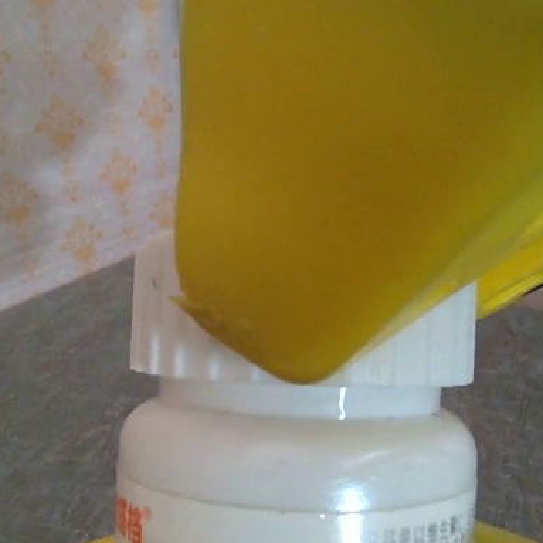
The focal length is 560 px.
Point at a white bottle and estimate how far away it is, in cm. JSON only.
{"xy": [294, 518], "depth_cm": 5.4}
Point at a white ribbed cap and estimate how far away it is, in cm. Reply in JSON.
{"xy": [431, 353], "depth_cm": 6.1}
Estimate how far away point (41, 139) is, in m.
0.553
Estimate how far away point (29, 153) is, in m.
0.544
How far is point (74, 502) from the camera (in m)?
0.324
